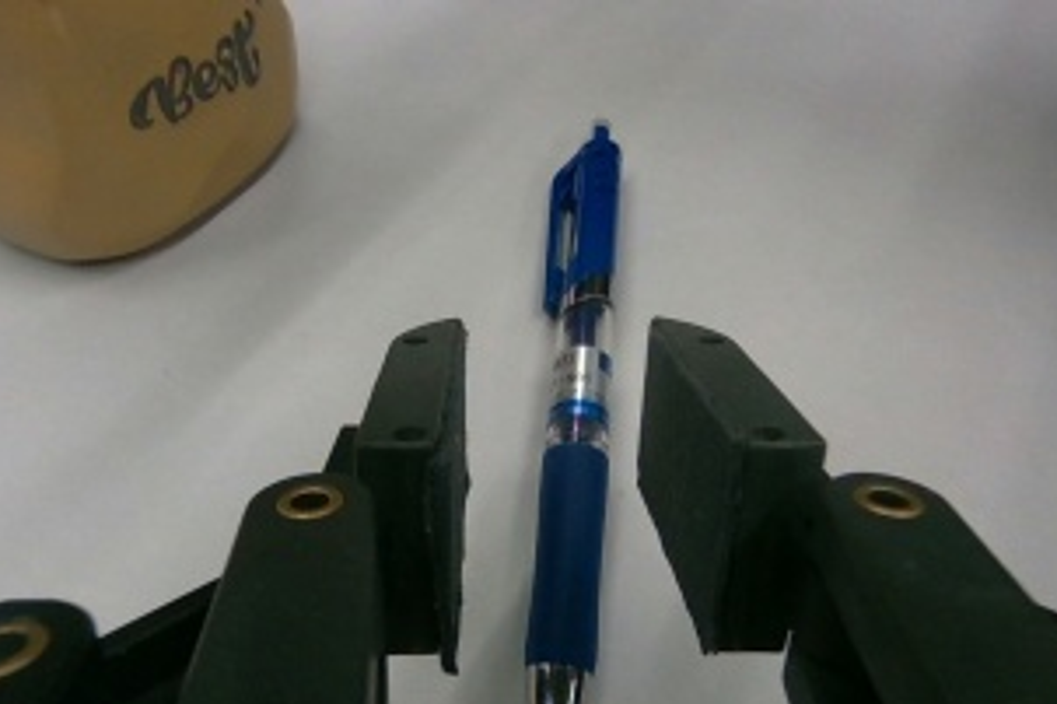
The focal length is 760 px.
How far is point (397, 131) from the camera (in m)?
0.193
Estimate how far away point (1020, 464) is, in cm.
14.7
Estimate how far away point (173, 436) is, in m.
0.143
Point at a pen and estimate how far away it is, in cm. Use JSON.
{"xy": [582, 187], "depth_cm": 17.0}
